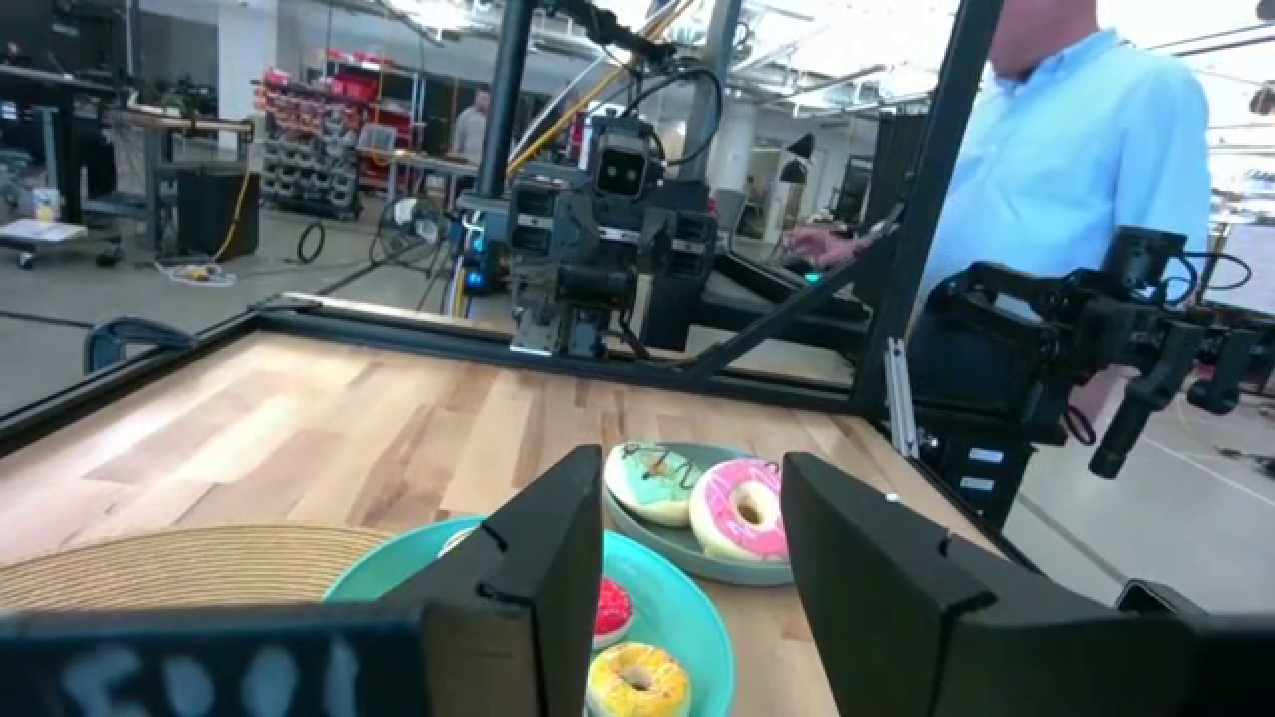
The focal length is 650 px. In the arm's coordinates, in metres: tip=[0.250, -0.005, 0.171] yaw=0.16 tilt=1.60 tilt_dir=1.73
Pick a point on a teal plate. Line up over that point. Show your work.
Teal plate: pixel (680, 626)
Spot straight below the gripper: below the image
Error right in the image ~ 0.038 m
Error up in the image ~ 0.162 m
Image right, in the arm's axes = (cos(yaw), sin(yaw)) = (cos(0.16), sin(0.16)) = (0.987, 0.159)
Image up, in the arm's axes = (-sin(yaw), cos(yaw)) = (-0.159, 0.987)
Move = error right * image right + error up * image up = 0.038 * (0.987, 0.159) + 0.162 * (-0.159, 0.987) = (0.012, 0.166) m
New position = tip + move = (0.250, -0.005) + (0.012, 0.166) = (0.262, 0.161) m
Distance to move = sqrt(0.012**2 + 0.166**2) = 0.166 m
Lined up before moving (within 0.02 m)? 0.166 >= 0.02, so no
